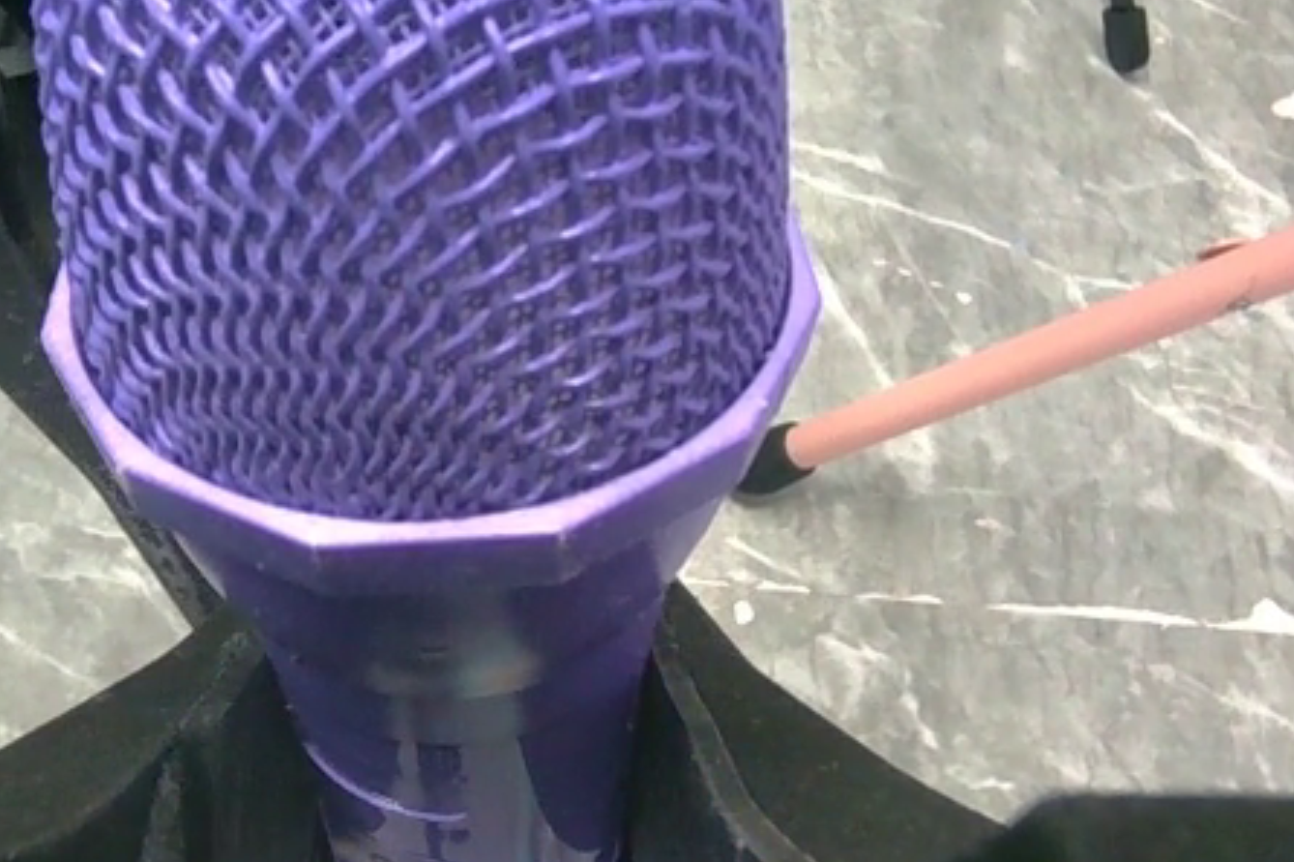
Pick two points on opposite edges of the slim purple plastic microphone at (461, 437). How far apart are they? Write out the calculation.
Actual span ≈ 4.4 cm
Endpoints: (107, 452), (768, 425)
Span in pixels = sqrt((768 - 107)^2 + (452 - 425)^2) = 662 px
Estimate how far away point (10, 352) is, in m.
0.164
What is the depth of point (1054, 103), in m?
0.431
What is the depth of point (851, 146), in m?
0.428
